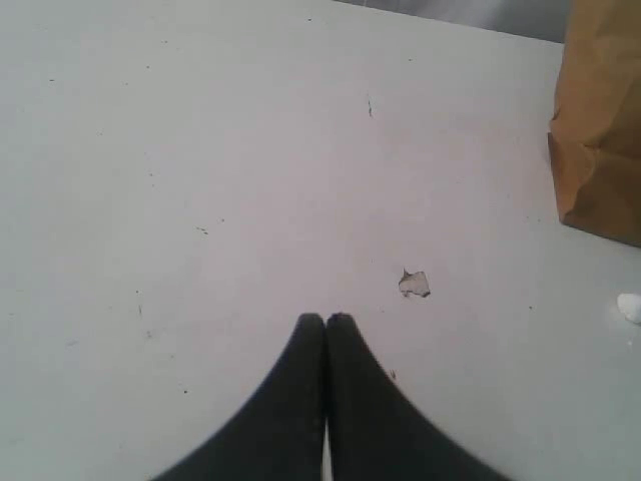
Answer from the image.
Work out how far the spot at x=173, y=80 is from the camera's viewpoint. 0.450 m
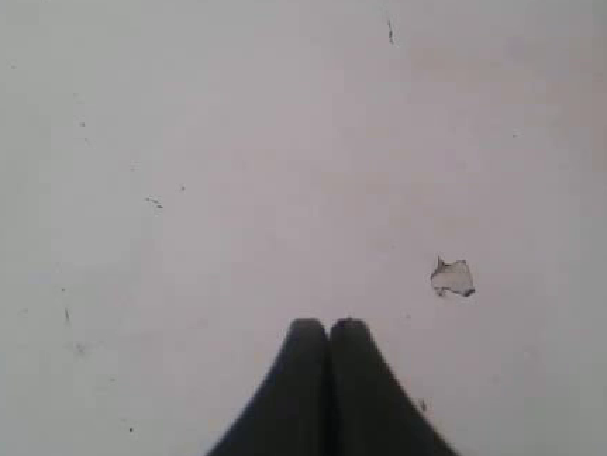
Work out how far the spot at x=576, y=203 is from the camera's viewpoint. 0.371 m
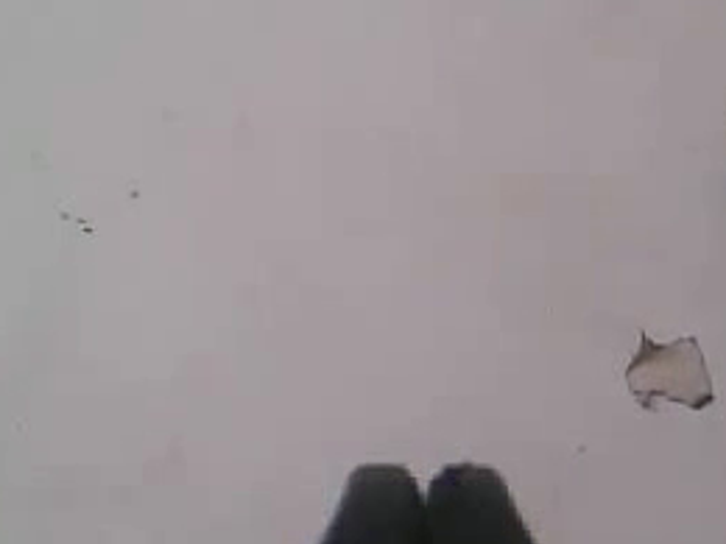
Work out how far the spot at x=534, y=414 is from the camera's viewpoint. 0.303 m
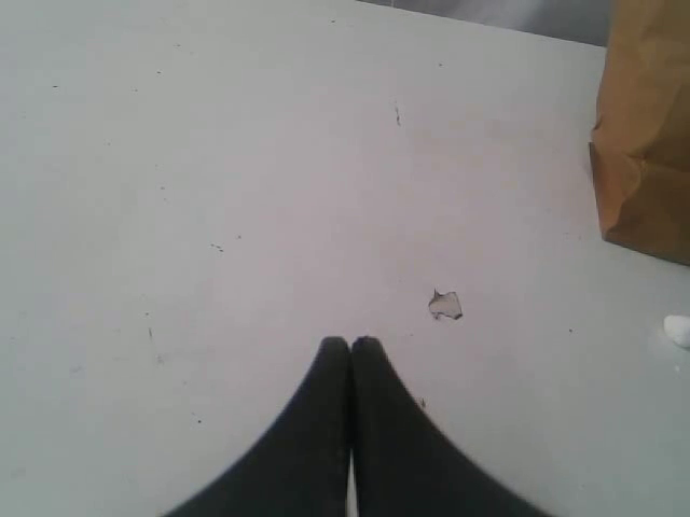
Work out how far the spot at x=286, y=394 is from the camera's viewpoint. 0.258 m
